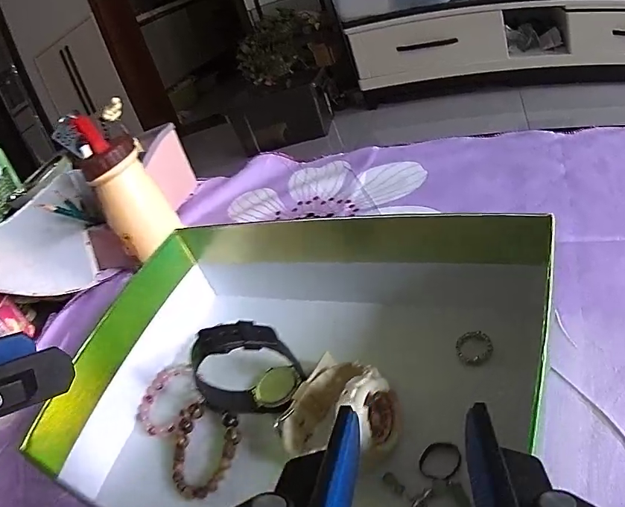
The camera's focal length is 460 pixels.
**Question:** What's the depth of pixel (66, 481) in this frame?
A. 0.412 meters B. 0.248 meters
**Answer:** B

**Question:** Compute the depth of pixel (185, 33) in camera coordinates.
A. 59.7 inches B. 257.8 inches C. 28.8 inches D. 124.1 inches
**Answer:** D

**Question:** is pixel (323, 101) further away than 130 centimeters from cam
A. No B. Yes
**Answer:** B

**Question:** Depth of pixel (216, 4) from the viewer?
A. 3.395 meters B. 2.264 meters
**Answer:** A

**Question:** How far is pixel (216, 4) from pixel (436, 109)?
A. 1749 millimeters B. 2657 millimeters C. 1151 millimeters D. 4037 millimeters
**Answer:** B

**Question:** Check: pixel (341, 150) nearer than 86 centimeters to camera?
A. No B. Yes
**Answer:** A

